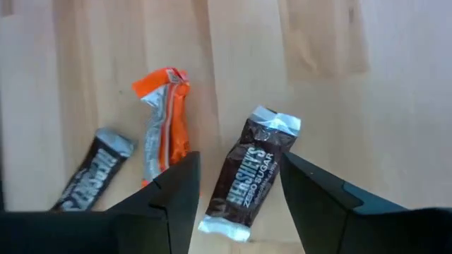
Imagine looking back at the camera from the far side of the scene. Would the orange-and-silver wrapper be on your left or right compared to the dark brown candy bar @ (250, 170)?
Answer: right
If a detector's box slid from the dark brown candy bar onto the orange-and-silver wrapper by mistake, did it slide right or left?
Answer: left
